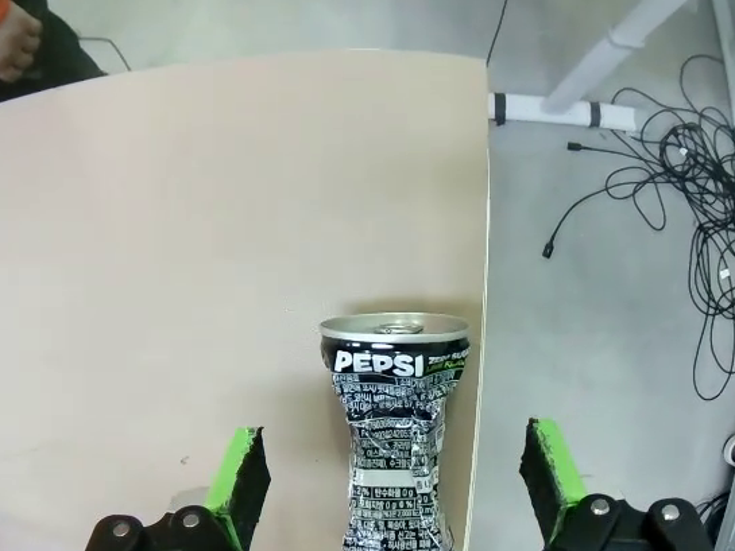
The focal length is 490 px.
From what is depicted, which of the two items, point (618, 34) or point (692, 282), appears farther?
point (692, 282)

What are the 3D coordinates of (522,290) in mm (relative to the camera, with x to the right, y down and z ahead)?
(351, 32, 1061)

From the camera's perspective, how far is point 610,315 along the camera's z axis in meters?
1.042

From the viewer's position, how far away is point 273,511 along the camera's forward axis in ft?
0.659

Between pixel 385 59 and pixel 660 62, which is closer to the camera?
pixel 385 59

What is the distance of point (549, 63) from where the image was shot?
1021mm

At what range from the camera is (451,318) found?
0.550 feet

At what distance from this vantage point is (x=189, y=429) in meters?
0.203

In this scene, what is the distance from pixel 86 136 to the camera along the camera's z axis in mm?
205

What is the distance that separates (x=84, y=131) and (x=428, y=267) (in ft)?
0.587

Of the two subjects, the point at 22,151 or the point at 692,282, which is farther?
the point at 692,282

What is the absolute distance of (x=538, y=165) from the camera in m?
1.049

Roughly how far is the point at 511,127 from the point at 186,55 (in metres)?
0.819

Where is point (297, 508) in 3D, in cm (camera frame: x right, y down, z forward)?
(-3.2, 10.4, 19.9)

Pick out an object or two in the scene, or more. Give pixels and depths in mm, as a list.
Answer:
- crushed black can (395, 449): 153 mm
- tabletop (158, 299): 203 mm

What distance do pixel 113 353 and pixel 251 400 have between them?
0.238 ft

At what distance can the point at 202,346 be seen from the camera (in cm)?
20.1

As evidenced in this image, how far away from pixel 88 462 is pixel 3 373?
0.073m
